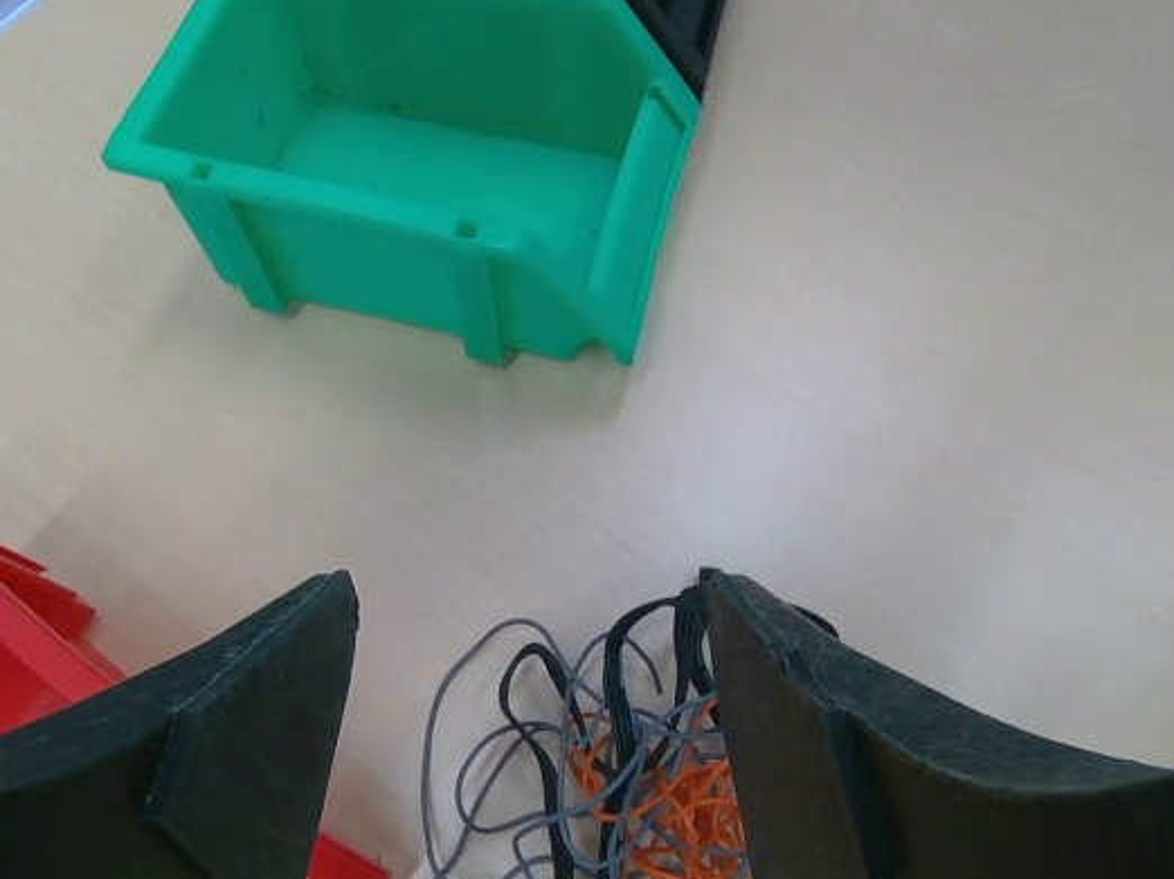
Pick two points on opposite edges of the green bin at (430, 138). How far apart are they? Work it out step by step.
Real size ≈ 18.6 cm
Edges: (150, 76), (673, 199)
Size in the image = sqrt((673 - 150)^2 + (199 - 76)^2) = 537 px
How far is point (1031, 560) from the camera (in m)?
0.309
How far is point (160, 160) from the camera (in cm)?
27.9
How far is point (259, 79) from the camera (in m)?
0.337
